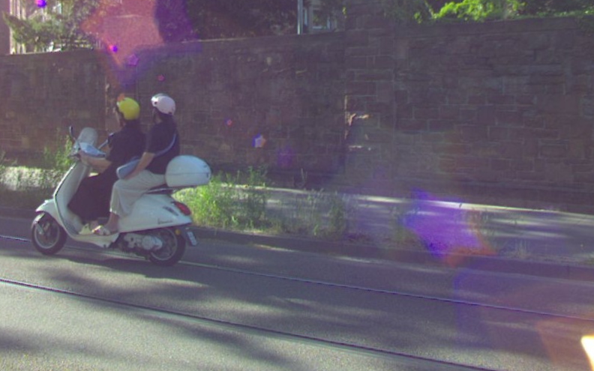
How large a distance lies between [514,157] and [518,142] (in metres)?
0.19

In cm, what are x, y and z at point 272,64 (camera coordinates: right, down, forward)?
(-37, -181, 1143)

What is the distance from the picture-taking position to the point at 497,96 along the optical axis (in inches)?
388

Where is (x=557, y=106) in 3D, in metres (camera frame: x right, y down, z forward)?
(3.10, -0.95, 9.54)

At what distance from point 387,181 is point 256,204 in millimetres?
2744

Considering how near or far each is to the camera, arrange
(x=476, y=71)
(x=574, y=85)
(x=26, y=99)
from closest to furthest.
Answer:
1. (x=574, y=85)
2. (x=476, y=71)
3. (x=26, y=99)

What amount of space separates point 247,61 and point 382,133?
2.50 m

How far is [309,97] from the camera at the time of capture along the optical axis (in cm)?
1120

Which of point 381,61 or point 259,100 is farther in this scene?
point 259,100

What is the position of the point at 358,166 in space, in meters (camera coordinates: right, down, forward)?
(0.84, -0.29, 10.83)

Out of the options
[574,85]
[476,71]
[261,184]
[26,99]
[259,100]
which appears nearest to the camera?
[261,184]

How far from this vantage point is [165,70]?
12.6 metres

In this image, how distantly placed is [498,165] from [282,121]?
319 cm

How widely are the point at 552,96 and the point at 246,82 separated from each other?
4.43 metres

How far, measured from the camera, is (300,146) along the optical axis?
37.3ft

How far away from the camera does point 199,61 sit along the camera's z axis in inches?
478

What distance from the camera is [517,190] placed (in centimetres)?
979

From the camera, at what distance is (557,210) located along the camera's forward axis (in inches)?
375

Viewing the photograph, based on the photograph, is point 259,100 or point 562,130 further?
point 259,100

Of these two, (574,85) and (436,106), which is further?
(436,106)

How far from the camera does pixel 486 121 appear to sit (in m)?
9.96

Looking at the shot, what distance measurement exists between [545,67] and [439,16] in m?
1.83

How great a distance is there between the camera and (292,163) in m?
11.4
